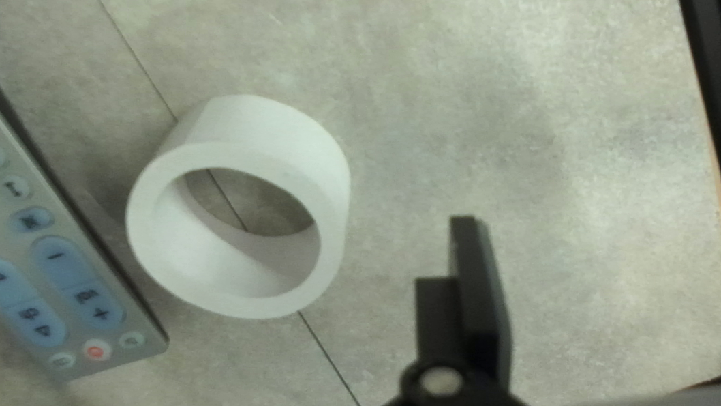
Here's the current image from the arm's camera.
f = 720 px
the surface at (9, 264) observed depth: 10.1in
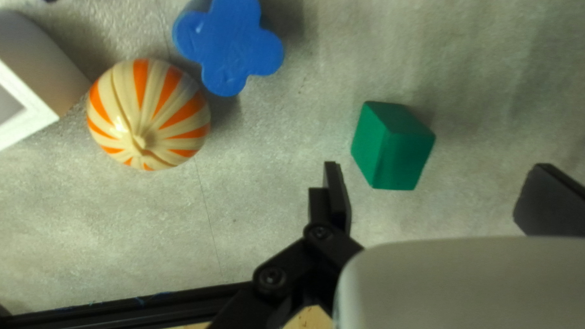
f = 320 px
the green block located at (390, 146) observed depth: 6.7in
